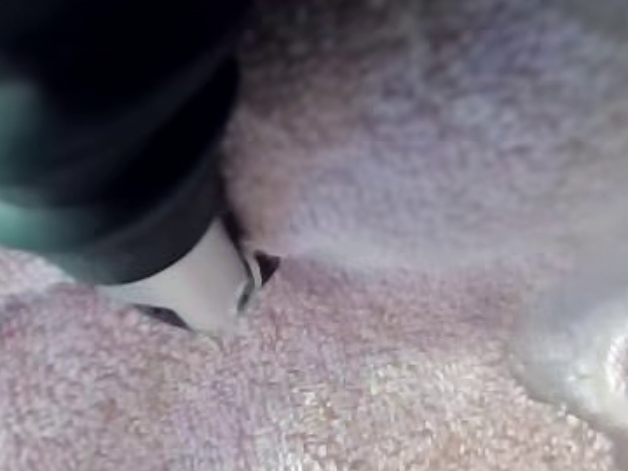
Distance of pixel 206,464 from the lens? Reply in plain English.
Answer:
Seen from the camera, pixel 206,464 lies at a depth of 10.5 cm.
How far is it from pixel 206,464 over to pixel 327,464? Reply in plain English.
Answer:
The 3D distance between pixel 206,464 and pixel 327,464 comes to 2.4 cm.
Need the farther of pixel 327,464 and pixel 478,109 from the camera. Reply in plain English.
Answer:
Of pixel 327,464 and pixel 478,109, the one sitting further away is pixel 327,464.
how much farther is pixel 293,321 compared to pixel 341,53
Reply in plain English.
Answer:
Along the optical axis, pixel 293,321 lies beyond pixel 341,53 by 3.4 cm.
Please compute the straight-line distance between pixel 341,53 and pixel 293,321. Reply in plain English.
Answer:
From pixel 341,53 to pixel 293,321 it is 5.7 cm.
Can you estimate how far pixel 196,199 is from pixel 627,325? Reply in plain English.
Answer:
The direct distance between pixel 627,325 and pixel 196,199 works out to 10.3 cm.
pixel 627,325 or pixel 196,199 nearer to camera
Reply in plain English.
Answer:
Weighing pixel 627,325 against pixel 196,199 for camera distance, the nearer is pixel 196,199.
